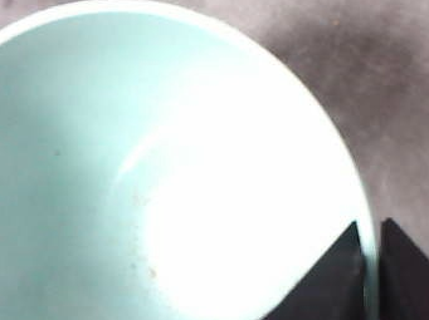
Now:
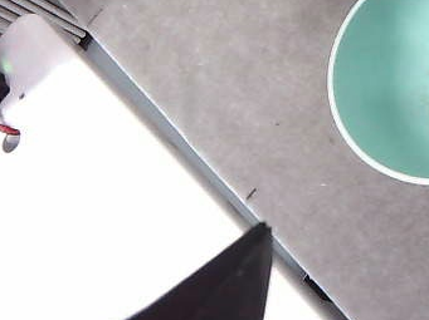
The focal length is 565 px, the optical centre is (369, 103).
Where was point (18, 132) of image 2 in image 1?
out of view
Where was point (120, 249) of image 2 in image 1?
out of view
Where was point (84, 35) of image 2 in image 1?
out of view
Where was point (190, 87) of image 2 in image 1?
out of view
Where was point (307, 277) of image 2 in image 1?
out of view
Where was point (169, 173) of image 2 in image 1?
out of view
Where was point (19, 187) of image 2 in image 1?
out of view
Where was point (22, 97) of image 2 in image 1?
out of view
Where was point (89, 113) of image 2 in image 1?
out of view
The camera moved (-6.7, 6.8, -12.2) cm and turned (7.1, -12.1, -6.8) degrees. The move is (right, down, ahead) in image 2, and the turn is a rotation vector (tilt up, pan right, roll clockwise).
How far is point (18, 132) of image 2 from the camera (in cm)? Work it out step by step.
Match in image 1: out of view, so can't triangulate
Estimated depth ≈ 44.2 cm
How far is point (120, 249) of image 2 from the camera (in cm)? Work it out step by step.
Match in image 1: out of view, so can't triangulate
Estimated depth ≈ 37.0 cm
